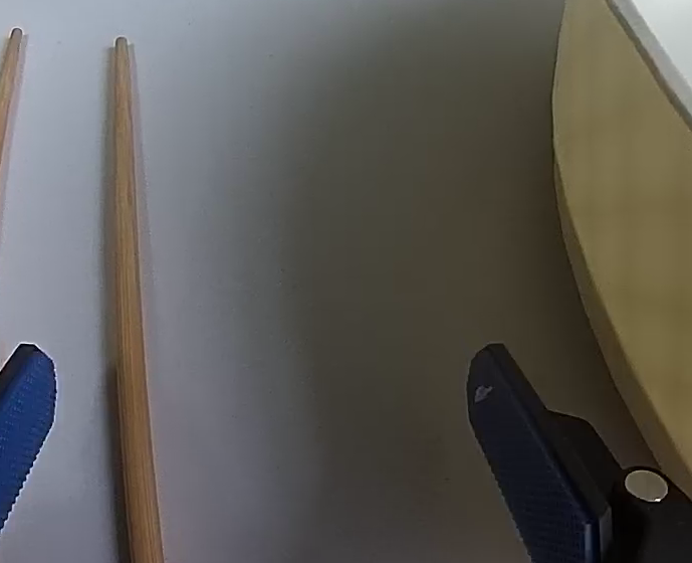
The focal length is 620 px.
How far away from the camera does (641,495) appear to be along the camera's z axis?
0.08m

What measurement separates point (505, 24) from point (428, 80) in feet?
0.18

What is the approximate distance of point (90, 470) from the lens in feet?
0.40

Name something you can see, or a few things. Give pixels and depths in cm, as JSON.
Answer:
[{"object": "tipped cream tub", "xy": [641, 125], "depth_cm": 9.6}, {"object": "white tabletop", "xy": [339, 84], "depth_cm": 19.5}, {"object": "single chopstick", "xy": [131, 286], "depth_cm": 14.4}]

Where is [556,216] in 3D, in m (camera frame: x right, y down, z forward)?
(0.062, -0.018, 0.174)

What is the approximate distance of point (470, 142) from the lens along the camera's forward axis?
186 millimetres

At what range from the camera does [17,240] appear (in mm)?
150

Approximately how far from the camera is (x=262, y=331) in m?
0.14

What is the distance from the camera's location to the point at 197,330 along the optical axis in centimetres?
14.3

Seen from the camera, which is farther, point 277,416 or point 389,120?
point 389,120

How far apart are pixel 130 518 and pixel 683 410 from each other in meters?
0.11

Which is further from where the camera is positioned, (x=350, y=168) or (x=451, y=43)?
(x=451, y=43)

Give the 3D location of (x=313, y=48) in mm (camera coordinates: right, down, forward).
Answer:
(-10, -81, 205)

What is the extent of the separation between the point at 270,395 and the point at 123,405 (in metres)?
0.03

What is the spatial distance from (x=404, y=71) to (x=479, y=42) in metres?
0.04

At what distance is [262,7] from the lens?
21.7cm

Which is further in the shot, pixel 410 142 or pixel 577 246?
pixel 410 142

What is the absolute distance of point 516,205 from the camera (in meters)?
0.17
